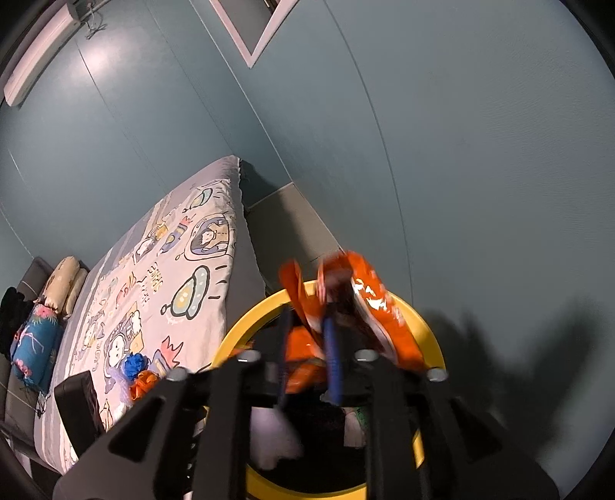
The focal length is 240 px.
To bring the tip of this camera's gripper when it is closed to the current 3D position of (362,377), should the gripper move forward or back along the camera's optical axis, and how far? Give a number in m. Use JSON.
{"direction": "back", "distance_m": 0.060}

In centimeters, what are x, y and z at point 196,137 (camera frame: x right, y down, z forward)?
(-76.5, -78.2, 137.5)

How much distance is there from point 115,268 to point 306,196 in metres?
1.248

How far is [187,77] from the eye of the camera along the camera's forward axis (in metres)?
1.093

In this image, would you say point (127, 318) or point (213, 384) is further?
point (127, 318)

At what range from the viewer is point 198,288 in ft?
1.697

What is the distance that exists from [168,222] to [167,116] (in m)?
0.887

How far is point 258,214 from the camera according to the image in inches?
66.12

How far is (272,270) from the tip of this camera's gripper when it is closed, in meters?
1.108

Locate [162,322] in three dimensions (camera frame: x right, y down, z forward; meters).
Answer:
(-0.362, 0.179, 0.490)

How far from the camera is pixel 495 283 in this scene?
0.522ft

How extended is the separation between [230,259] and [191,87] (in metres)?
1.359

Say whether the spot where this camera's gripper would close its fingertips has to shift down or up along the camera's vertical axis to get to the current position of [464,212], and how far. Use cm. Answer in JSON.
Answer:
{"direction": "up", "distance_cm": 6.8}

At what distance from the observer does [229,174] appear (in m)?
1.215

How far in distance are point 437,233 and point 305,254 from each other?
976 millimetres

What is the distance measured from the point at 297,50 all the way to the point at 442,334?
517mm

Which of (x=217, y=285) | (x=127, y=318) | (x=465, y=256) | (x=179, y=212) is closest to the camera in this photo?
(x=465, y=256)

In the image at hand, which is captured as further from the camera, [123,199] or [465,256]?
[123,199]

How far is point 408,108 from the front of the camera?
0.156 m

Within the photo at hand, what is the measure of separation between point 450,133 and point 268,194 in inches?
69.17

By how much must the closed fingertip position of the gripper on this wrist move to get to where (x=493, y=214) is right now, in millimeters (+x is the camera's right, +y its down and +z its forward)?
(133, -62, 1)

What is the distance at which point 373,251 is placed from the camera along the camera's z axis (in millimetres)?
566

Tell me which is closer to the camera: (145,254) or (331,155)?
(331,155)

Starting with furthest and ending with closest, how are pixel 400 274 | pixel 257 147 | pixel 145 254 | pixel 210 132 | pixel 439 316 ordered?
pixel 257 147 → pixel 210 132 → pixel 145 254 → pixel 400 274 → pixel 439 316

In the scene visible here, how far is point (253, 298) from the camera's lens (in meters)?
0.593

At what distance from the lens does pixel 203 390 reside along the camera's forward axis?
6.4 cm

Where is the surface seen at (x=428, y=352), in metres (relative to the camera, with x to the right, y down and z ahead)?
(0.112, 0.095, 0.185)
